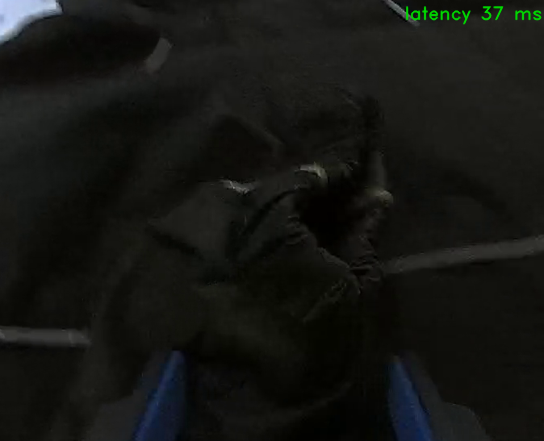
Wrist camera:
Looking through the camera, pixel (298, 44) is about 242 mm away.
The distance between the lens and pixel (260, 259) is 115 mm.
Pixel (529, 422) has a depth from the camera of 148 mm.
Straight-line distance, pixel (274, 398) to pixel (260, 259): 34 mm.
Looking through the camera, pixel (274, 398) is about 115 mm away.
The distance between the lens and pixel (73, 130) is 199 mm.
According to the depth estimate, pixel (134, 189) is 193 mm from the camera.
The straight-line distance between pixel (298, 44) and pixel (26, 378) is 197 mm.
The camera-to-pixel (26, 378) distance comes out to 157 mm.
